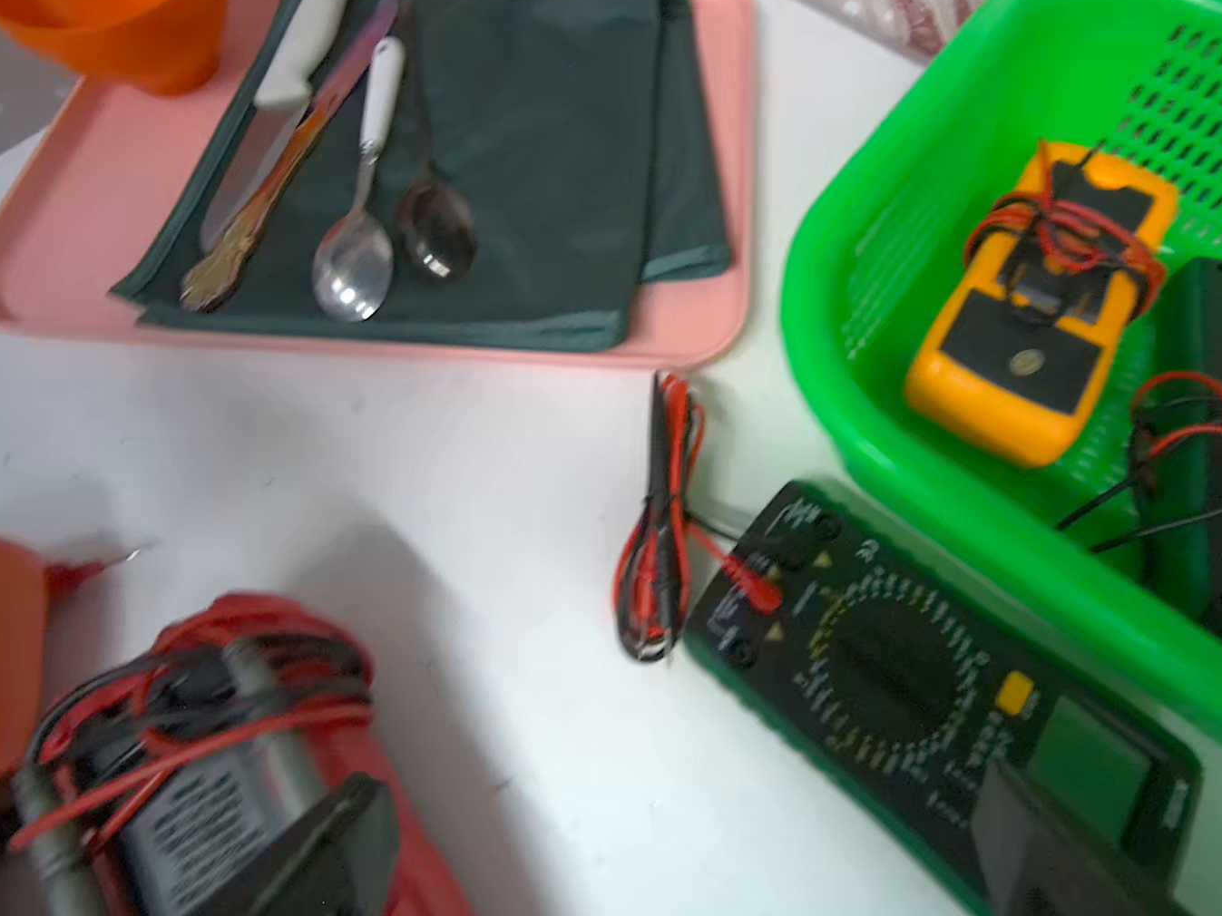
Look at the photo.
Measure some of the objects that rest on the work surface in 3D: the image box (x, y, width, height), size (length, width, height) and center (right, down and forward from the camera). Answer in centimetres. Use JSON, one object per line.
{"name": "orange multimeter", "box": [904, 141, 275, 327], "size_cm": [13.8, 7.0, 5.3], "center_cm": [18.3, -6.0, 24.9]}

